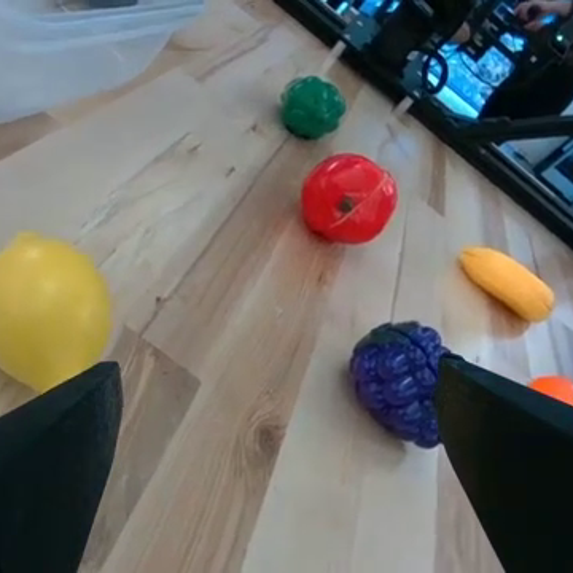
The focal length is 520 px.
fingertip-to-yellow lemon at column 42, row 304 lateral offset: Left 2.6 in
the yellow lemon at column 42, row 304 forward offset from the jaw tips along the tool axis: 1.8 in
